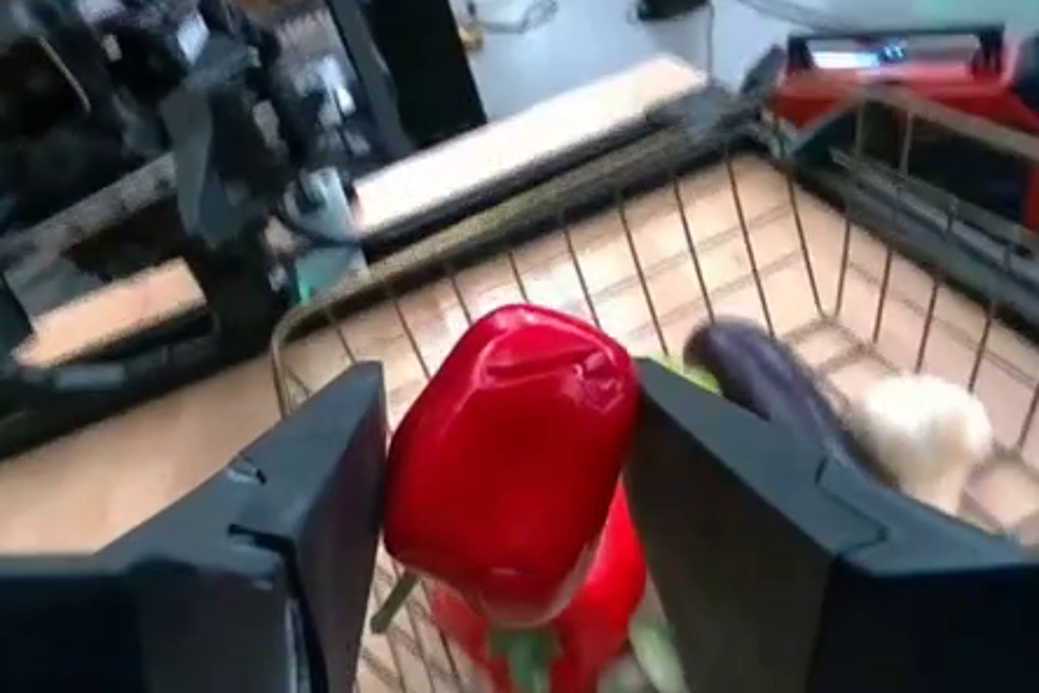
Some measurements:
The red pepper near (511,434) has a width of 0.027 m.
The camera's distance to the red pepper near (511,434) comes out to 0.093 m.
